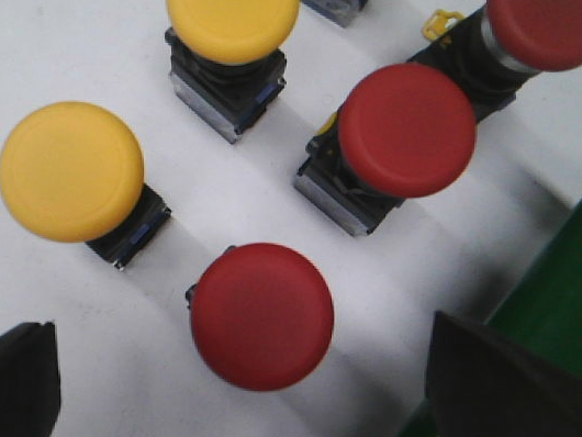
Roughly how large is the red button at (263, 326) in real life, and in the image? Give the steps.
True span ~ 3.8 cm
Edges: (250, 243), (274, 390)
Span in pixels = sqrt((274 - 250)**2 + (390 - 243)**2) = 149 px
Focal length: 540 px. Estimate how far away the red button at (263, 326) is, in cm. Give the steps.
Depth = focal length * true span / span in pixels = 540 * 3.8 / 149 = 13.8 cm
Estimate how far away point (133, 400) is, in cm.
20.7
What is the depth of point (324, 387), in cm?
21.1
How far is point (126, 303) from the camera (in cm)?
21.2
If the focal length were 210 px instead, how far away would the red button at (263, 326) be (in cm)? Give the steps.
Depth = focal length * true span / span in pixels = 210 * 3.8 / 149 = 5.4 cm
